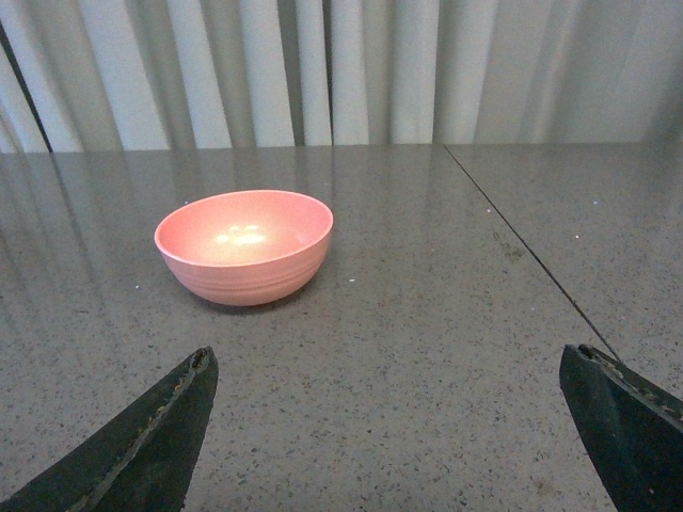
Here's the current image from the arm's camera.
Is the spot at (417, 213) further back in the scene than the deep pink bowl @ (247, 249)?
Yes
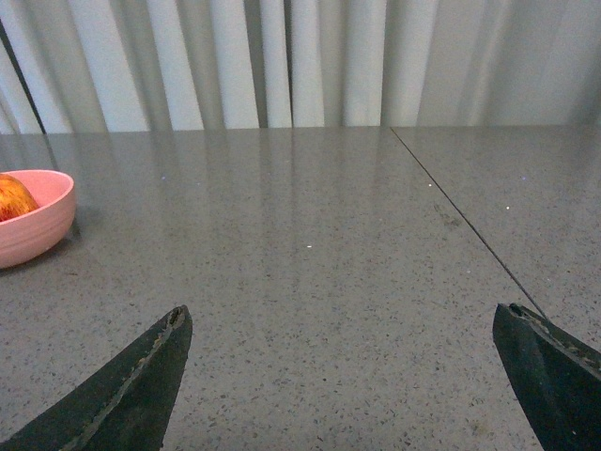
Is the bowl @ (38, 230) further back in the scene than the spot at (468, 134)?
No
